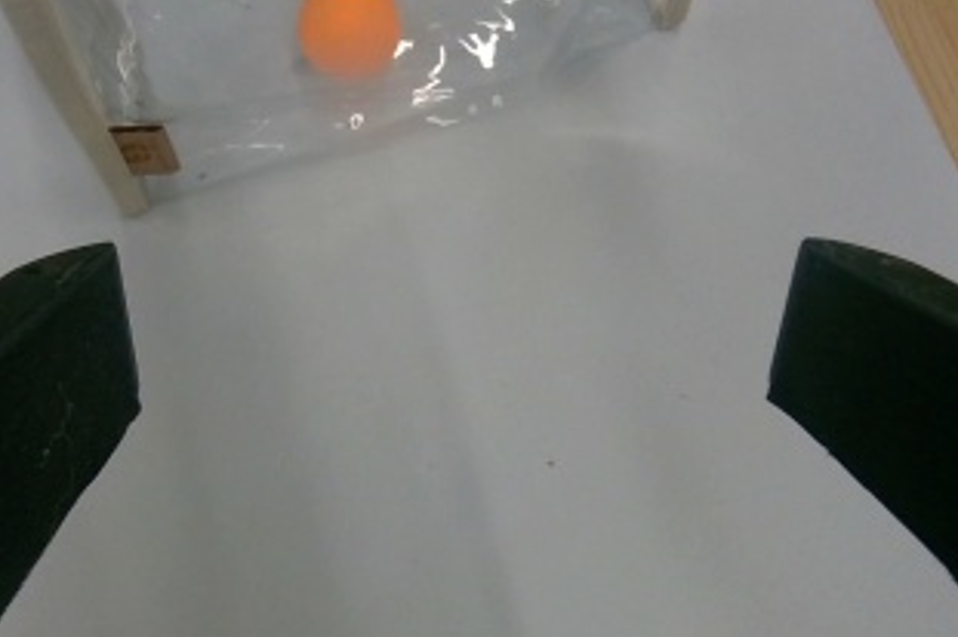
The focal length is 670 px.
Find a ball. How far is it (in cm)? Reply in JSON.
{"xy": [349, 23], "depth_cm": 28.9}
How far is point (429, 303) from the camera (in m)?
0.270
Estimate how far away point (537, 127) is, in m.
0.283
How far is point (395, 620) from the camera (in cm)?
24.9
